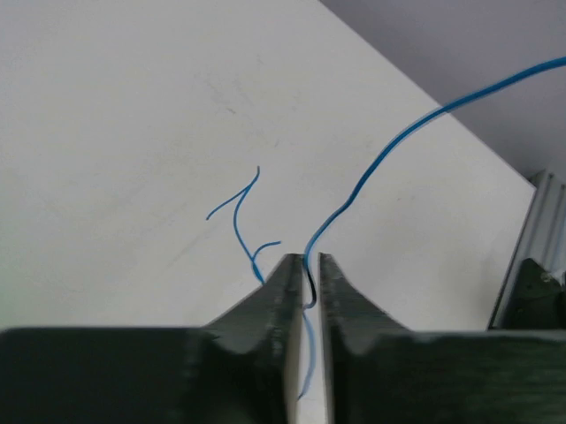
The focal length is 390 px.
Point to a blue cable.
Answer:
(361, 181)

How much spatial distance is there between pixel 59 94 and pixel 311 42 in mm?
341

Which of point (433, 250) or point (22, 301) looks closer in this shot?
point (22, 301)

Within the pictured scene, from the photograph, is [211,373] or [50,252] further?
[50,252]

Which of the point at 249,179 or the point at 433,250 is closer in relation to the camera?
the point at 249,179

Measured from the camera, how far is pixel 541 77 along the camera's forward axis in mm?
546

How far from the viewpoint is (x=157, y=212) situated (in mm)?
392

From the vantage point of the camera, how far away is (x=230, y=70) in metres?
0.50

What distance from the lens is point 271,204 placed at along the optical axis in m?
0.44

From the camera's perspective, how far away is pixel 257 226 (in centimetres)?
42.0

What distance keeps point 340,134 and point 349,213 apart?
11.6cm

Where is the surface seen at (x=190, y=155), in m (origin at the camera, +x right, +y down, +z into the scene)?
(-0.101, -0.062, 0.430)

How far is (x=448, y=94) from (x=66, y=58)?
1.804 ft

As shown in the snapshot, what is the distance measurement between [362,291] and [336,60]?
349 mm

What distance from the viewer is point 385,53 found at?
644mm

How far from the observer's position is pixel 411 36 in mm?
601

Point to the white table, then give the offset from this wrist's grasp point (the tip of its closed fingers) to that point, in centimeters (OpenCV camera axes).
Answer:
(111, 107), offset (-19.1, -13.1, 27.6)

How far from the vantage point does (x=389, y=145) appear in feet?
1.74

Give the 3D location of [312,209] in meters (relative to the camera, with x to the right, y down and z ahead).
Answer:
(0.034, -0.003, 0.451)
